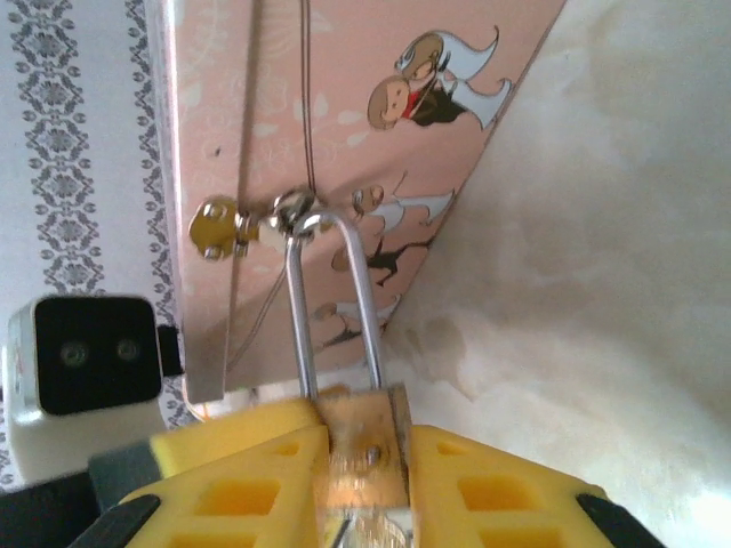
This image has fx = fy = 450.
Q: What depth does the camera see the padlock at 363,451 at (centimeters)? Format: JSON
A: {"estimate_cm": 9.4}
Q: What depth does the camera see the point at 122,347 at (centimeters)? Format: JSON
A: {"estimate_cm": 16.8}
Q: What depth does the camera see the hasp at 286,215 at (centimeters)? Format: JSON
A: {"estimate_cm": 11.3}
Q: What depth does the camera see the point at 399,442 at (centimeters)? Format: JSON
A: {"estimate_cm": 9.2}
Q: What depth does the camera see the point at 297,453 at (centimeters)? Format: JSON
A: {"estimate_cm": 7.7}
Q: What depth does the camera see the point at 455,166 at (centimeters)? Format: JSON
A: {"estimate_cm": 12.8}
